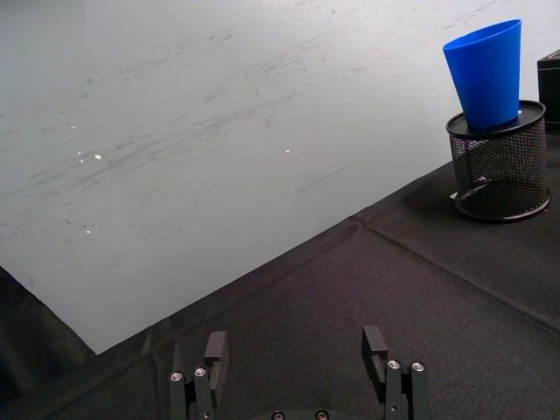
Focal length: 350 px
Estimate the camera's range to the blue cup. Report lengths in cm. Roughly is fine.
Maybe 29 cm.

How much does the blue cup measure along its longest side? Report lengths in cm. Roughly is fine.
Roughly 9 cm at its longest.

